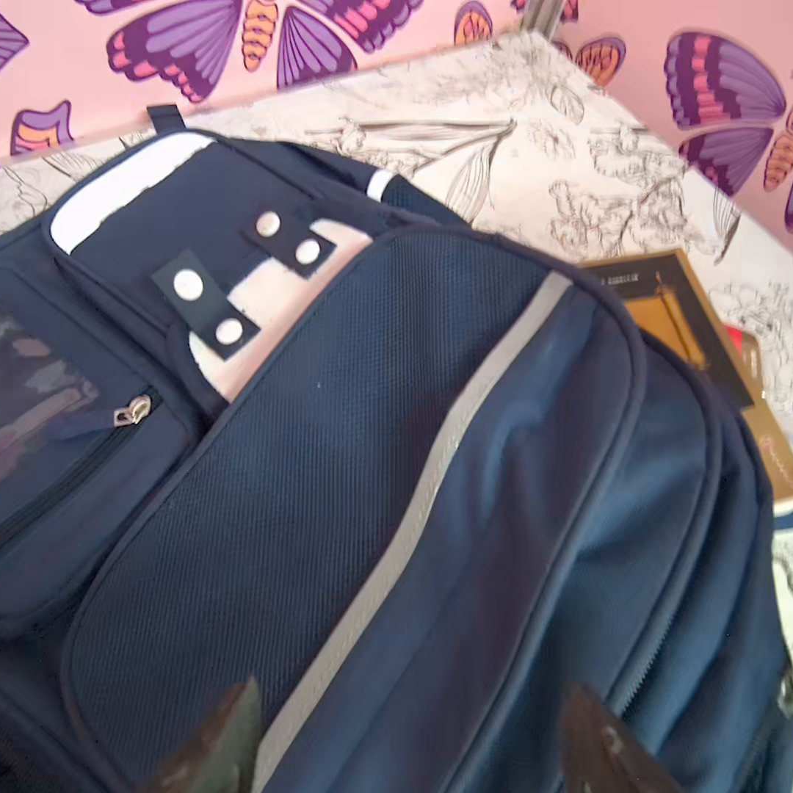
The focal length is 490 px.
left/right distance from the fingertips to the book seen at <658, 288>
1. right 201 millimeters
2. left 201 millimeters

1. right 201 millimeters

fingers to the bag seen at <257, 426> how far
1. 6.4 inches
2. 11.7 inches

1. 6.4 inches

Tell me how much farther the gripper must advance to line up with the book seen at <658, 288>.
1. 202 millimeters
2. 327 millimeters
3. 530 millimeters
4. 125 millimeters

2. 327 millimeters

